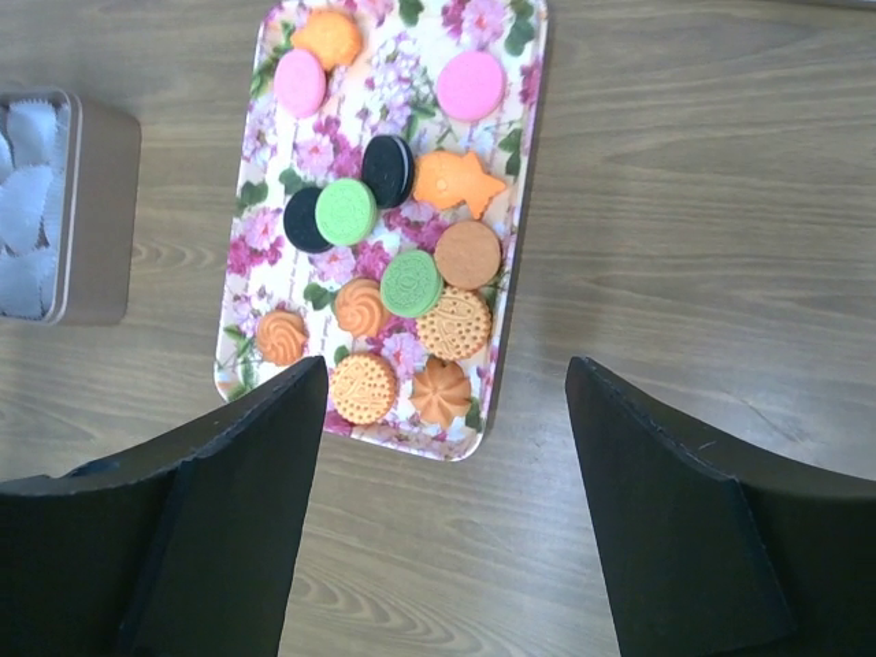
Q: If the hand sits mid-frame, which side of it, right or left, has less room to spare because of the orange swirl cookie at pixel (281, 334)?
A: left
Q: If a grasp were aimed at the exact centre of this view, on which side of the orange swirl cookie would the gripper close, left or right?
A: right
